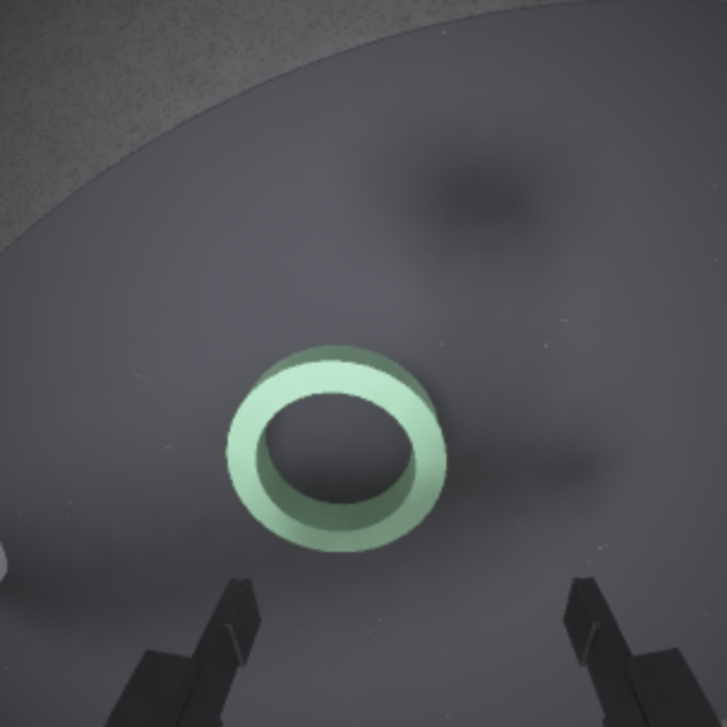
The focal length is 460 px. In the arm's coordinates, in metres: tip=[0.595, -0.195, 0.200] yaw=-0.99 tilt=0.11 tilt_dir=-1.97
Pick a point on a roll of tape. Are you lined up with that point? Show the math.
Roll of tape: at (325, 517)
Where the gripper would land: (399, 459)
Gap right in the image ≈ -0.040 m
Gap up in the image ≈ -0.026 m
Image right, in the arm's axes = (cos(yaw), sin(yaw)) = (cos(-0.99), sin(-0.99)) = (0.549, -0.836)
Image up, in the arm's axes = (-sin(yaw), cos(yaw)) = (0.836, 0.549)
Move = gap right × image right + gap up × image up = -0.040 × (0.549, -0.836) + (-0.026) × (0.836, 0.549) = (-0.044, 0.019) m
Target = tip + move = (0.595, -0.195) + (-0.044, 0.019) = (0.551, -0.176) m
Length of the move = √((-0.044)² + 0.019²) = 0.048 m
Lined up (within 0.02 m)? 0.048 ≥ 0.02, so no
